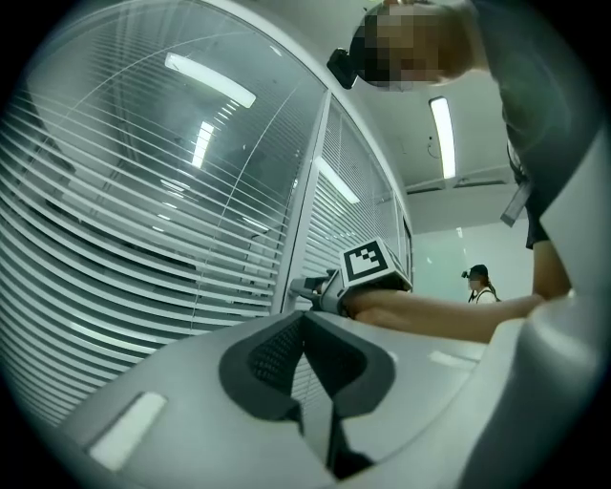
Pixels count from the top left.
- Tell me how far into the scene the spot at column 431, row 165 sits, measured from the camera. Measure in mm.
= 2033
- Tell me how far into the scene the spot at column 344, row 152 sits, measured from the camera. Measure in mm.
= 668
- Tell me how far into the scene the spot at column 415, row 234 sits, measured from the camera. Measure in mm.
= 2390
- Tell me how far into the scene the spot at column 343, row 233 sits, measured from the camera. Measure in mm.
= 533
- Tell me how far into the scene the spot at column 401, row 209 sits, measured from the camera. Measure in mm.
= 1658
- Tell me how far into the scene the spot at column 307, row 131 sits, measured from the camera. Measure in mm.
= 460
